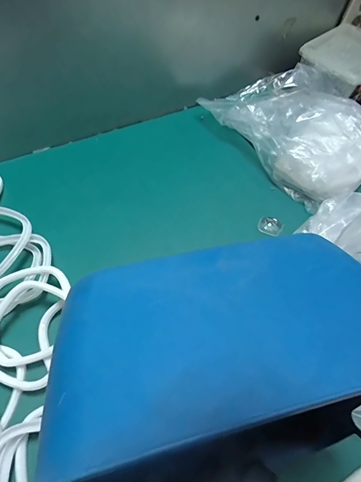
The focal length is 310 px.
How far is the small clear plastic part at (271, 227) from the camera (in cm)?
56.4
